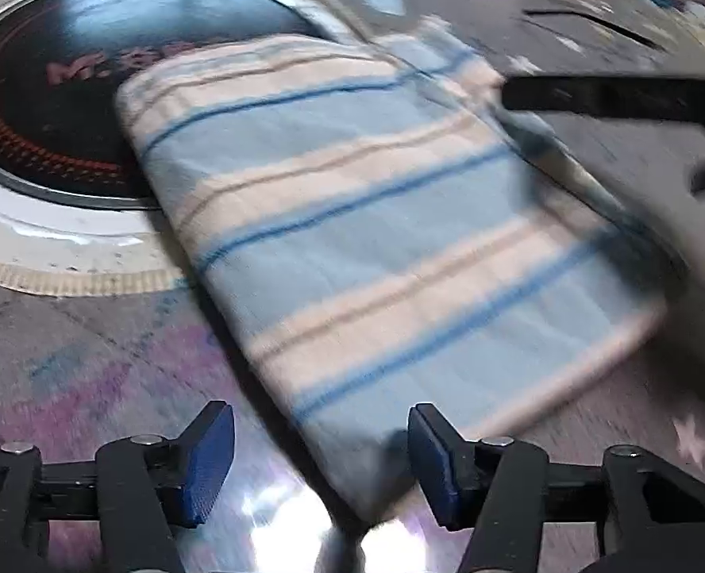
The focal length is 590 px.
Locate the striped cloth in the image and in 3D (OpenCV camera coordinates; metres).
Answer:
(382, 232), at (0.012, -0.021, 0.228)

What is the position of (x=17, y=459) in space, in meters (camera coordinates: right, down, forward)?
(-0.058, 0.031, 0.088)

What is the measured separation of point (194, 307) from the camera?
0.213 m

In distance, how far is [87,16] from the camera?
1.039ft

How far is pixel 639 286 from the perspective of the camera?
243 millimetres

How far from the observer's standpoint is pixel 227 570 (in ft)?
0.531

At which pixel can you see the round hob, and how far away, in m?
(40, 113), 0.260 m

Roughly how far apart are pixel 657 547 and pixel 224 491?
0.142 meters

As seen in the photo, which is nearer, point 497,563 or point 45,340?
point 497,563

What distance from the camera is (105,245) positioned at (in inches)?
8.57

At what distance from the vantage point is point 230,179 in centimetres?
22.1

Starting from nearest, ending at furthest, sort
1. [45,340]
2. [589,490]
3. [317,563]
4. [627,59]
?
[589,490]
[317,563]
[45,340]
[627,59]

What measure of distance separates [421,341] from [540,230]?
0.287ft

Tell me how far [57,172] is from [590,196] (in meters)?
0.252

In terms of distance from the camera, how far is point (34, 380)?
0.180 meters

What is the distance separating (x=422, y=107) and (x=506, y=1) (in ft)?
0.843

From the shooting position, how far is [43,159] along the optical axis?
0.241 metres

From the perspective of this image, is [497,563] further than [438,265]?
No

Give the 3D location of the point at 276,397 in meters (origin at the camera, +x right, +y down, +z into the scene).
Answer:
(-0.024, 0.035, 0.186)
